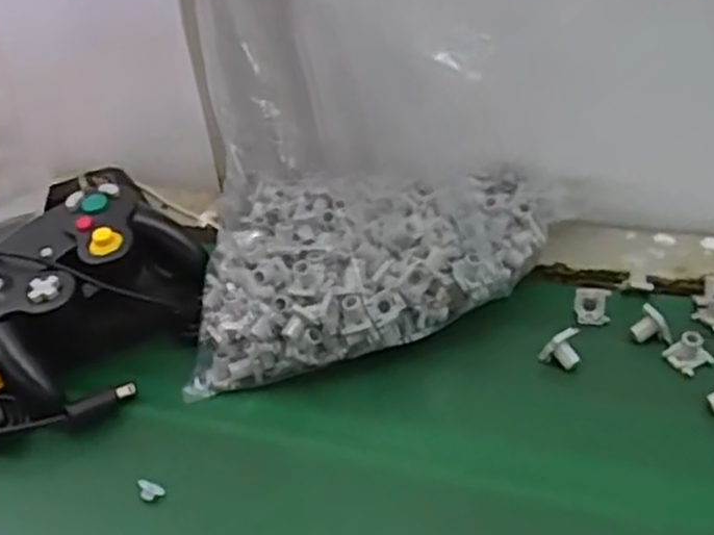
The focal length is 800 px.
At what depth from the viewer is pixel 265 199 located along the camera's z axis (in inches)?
20.31

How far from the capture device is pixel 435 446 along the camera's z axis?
16.30 inches

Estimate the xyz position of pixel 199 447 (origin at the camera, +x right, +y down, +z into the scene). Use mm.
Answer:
(-85, 97, 428)

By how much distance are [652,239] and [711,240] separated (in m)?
0.038

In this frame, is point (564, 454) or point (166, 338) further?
point (166, 338)

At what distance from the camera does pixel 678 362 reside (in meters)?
0.440

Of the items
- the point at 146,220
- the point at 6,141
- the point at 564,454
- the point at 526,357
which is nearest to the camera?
the point at 564,454

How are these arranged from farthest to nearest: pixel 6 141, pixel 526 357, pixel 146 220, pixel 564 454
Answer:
1. pixel 6 141
2. pixel 146 220
3. pixel 526 357
4. pixel 564 454

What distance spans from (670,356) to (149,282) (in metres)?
0.310

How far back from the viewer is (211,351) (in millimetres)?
463

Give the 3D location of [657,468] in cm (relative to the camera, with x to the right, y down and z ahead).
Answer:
(15.0, 10.1, 39.7)

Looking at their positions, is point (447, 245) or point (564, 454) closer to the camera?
point (564, 454)

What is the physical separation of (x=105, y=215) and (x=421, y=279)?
0.653ft

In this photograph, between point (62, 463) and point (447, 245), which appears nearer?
point (62, 463)

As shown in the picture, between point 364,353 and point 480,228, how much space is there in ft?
0.363

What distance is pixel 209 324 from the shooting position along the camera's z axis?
464mm

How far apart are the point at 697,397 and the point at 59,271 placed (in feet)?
1.194

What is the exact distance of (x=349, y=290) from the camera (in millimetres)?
447

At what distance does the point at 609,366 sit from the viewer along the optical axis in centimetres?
45.1

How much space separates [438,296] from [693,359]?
0.473 feet

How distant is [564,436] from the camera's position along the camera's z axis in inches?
16.37

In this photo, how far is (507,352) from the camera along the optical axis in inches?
18.06

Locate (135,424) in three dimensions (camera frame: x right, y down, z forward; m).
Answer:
(-0.124, 0.088, 0.444)
